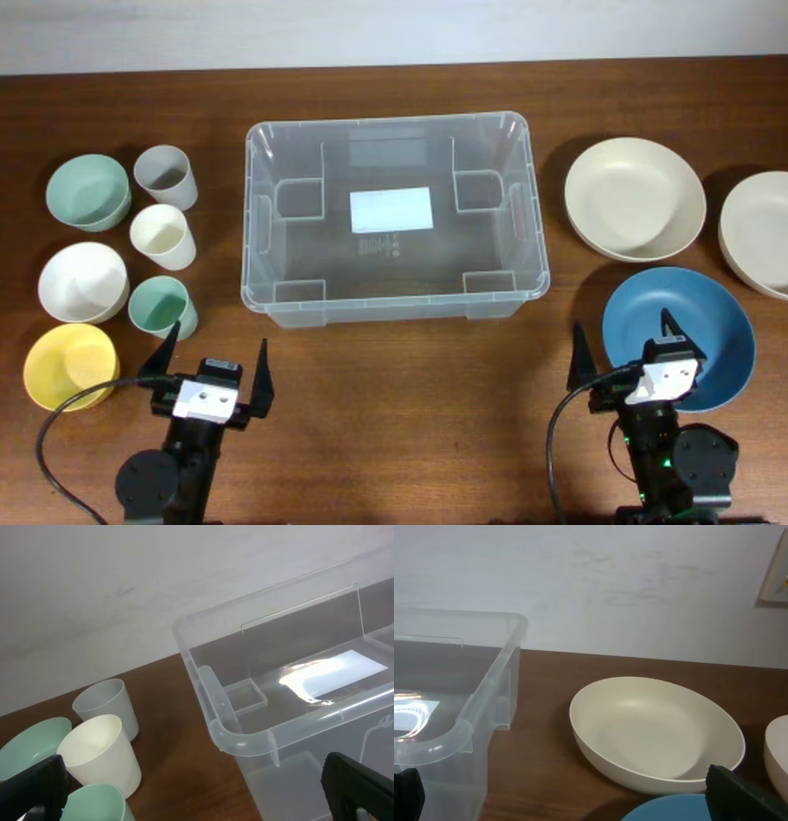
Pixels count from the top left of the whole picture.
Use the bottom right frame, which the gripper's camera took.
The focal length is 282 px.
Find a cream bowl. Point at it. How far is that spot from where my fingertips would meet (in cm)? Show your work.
Where the fingertips would meet: at (557, 783), depth ≈ 9.5 cm
Cream bowl: at (655, 732), depth ≈ 38.8 cm
Forward = object depth − fingertip depth = 38.8 − 9.5 = 29.3 cm
Right of the fingertips ≈ 13.6 cm
Down from the fingertips ≈ 3.8 cm
Total distance = √(forward² + right² + down²) = √(29.3² + 13.6² + 3.8²) = 32.5 cm
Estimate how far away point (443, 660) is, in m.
0.426
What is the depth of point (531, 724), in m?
0.395
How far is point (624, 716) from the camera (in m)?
0.416
